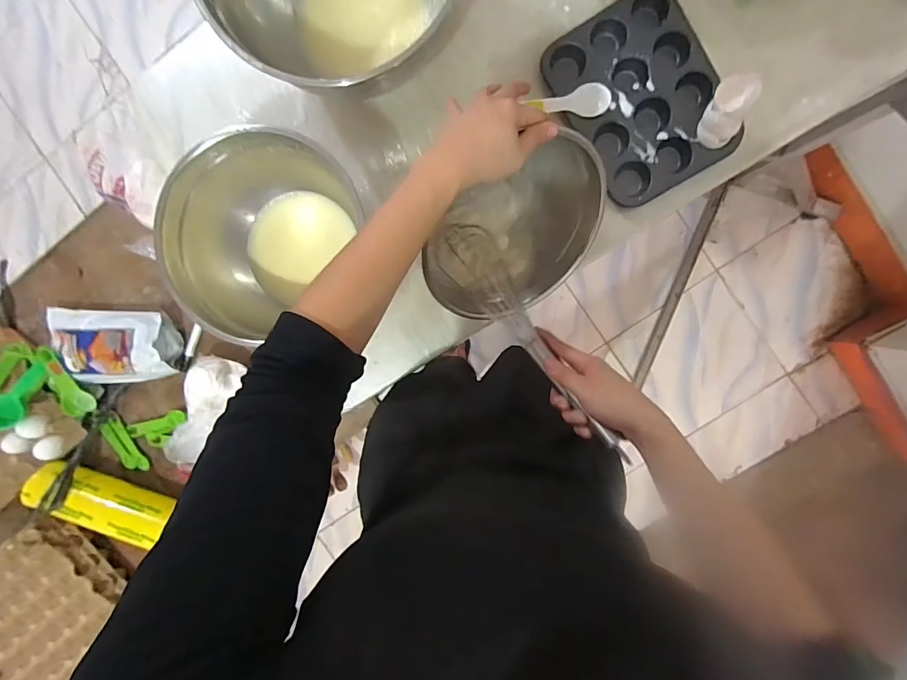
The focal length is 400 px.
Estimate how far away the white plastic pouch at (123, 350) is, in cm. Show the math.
Edges: (50, 342), (183, 349)
Physical size: about 24.4 cm
Size in the image = sqrt((183 - 50)^2 + (349 - 342)^2) = 133 px
Depth = focal length * physical size / size in the image = 400 * 24.4 / 133 = 73.4 cm
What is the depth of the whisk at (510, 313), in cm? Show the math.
Edges: (436, 255), (632, 464)
Physical size: about 33.1 cm
Size in the image = sqrt((632 - 436)^2 + (464 - 255)^2) = 287 px
Depth = focal length * physical size / size in the image = 400 * 33.1 / 287 = 46.1 cm
